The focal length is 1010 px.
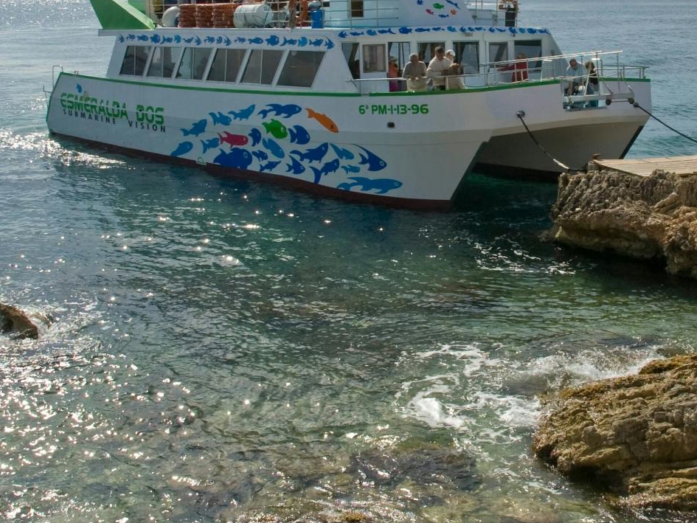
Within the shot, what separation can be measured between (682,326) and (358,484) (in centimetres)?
522

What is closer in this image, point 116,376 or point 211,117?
point 116,376

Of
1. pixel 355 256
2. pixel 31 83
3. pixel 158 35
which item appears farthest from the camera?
pixel 31 83

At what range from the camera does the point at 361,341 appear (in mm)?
12306

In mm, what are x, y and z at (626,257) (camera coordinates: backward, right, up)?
(-14977, 4213, 57)

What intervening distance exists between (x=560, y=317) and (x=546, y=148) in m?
8.08

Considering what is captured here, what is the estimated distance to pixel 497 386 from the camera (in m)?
10.6

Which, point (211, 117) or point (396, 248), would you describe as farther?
point (211, 117)

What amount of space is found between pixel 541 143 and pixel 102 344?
34.4 feet

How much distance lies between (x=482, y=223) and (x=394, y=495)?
9697 mm

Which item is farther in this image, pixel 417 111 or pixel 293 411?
pixel 417 111

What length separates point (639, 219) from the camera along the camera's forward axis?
1448 cm

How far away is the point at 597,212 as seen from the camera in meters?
15.1

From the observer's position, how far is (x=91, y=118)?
2660cm

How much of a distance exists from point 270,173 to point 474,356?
34.1 ft

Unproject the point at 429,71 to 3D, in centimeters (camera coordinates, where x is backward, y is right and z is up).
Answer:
(-1783, 144, 339)

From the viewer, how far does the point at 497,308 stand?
13154mm

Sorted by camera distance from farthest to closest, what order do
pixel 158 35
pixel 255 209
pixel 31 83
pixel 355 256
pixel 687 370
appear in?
pixel 31 83 > pixel 158 35 > pixel 255 209 > pixel 355 256 > pixel 687 370

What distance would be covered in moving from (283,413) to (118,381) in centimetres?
214

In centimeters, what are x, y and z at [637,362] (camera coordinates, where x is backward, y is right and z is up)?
(-1097, 320, -113)

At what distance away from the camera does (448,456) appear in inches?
364

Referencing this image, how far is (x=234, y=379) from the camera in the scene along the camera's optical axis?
11.4m

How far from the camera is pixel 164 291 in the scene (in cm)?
1465
